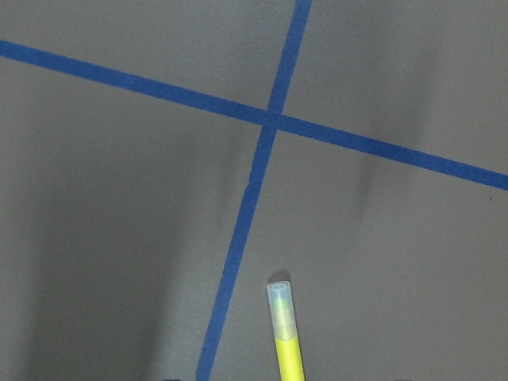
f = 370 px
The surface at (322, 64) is 0.00 metres above the work surface.
